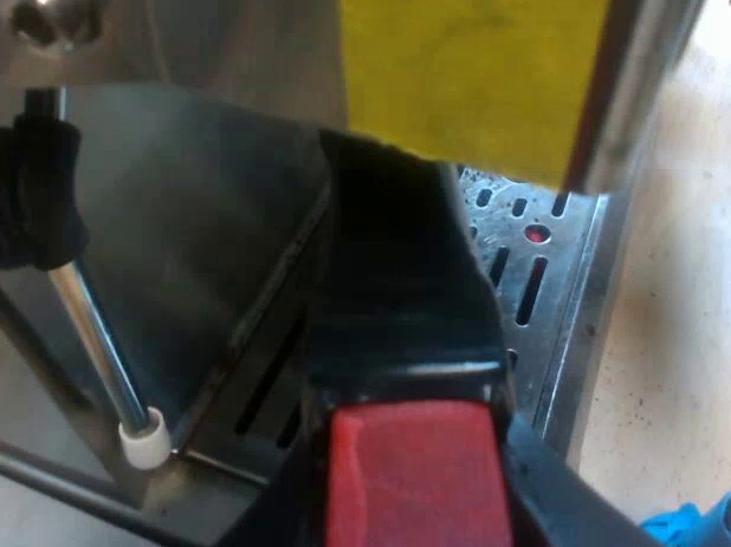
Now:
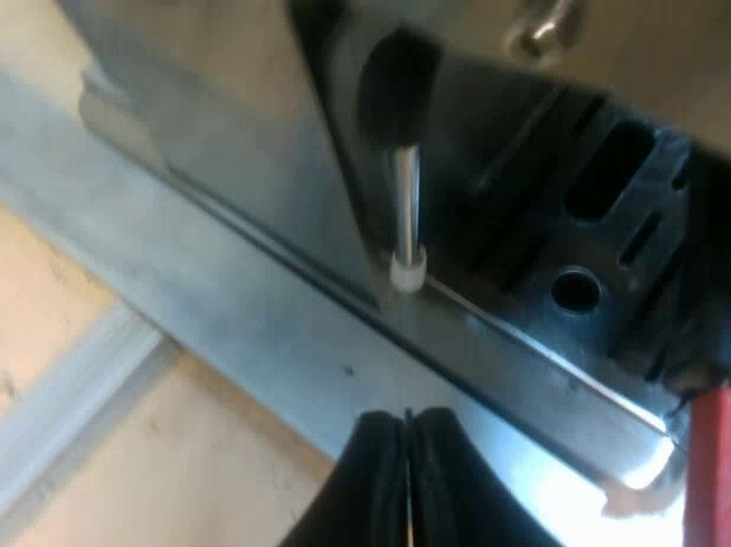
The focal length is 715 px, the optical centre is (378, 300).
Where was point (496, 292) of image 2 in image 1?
[274, 447]
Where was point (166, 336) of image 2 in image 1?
out of view
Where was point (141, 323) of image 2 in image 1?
out of view
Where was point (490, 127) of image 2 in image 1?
[225, 267]
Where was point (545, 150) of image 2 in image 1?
[302, 286]
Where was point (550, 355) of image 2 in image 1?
hidden
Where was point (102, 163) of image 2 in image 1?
out of view
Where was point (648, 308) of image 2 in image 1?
hidden
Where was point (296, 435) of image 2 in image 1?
out of view
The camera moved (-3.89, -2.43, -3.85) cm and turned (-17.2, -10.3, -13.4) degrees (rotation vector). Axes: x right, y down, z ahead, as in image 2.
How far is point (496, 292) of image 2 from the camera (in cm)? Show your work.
Match in image 1: (274, 447)
Lens distortion: small
Corrected for the turn = (274, 447) rotated by (17.2, 10.3, 13.4) degrees = (398, 219)
Parallax in x = 398 - 496 = -98 px
Pixels from centre = 398 - 378 = 20 px
Depth = (focal length · move right - pixels from centre · move ahead) / parallax = (715 · (-3.89) - 20 · (-3.85)) / (-98) = (-2781.35 - (-77)) / (-98) = -2704.35 / (-98) = 27.6 cm
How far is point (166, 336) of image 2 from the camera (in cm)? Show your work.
Match in image 1: out of view, so can't triangulate
Estimated depth ≈ 30.8 cm
